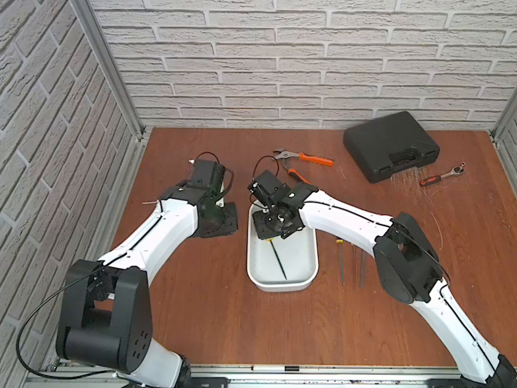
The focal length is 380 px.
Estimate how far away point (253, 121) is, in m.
1.25
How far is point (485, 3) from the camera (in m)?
0.94
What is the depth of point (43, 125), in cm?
80.4
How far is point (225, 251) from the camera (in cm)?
96.5
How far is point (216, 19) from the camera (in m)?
0.98
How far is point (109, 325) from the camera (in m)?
0.44
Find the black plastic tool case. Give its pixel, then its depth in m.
(382, 147), 1.127 m
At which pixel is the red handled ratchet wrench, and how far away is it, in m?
(432, 180), 1.100 m
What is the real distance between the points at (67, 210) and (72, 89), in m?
0.29
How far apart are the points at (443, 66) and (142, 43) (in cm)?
84.5
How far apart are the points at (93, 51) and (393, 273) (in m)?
0.94
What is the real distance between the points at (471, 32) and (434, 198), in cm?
45.7
